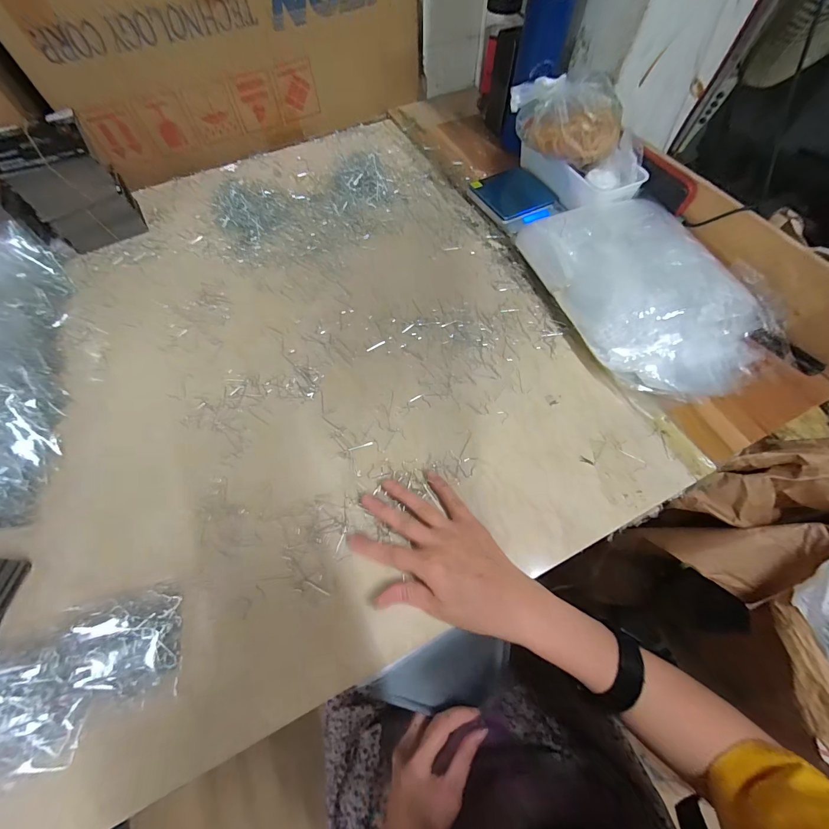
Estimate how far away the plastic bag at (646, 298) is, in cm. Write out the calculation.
Edges: (562, 212), (737, 388)
Real size ≈ 31.0 cm
Size in the image = √((737 - 562)² + (388 - 212)²) = 248 px
Focal length ≈ 360 px
Distance = focal length × real size / size in the image = 360 × 31.0 / 248 = 45.0 cm
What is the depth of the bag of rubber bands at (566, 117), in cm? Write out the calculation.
Edges: (511, 108), (621, 108)
Real size ≈ 15.4 cm
Size in the image = 621 - 511 = 110 px
Distance = focal length × real size / size in the image = 360 × 15.4 / 110 = 50.4 cm
